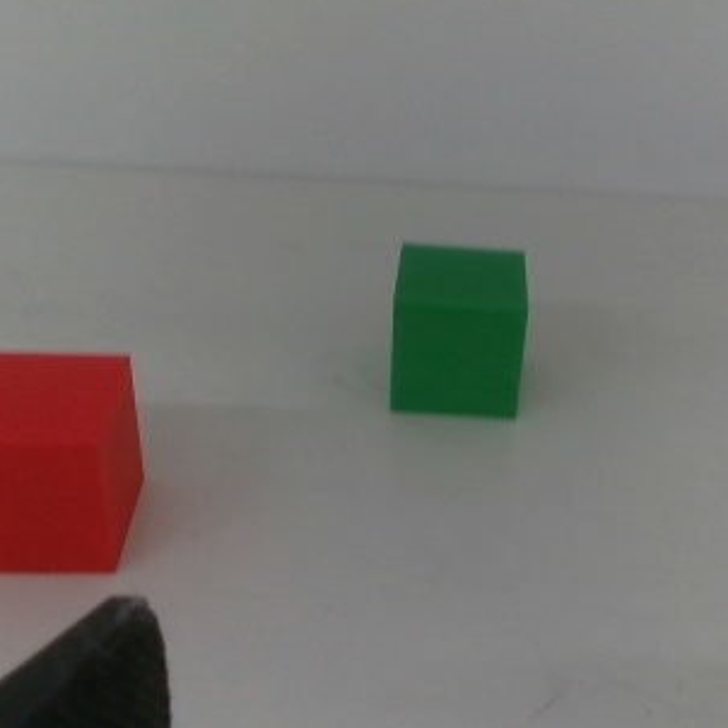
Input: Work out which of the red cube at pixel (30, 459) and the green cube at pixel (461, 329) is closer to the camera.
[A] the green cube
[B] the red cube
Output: B
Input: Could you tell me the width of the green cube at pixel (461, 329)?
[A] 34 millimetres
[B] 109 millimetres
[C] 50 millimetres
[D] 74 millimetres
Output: C
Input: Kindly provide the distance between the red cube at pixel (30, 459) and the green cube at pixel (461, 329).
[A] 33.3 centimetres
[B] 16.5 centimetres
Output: B
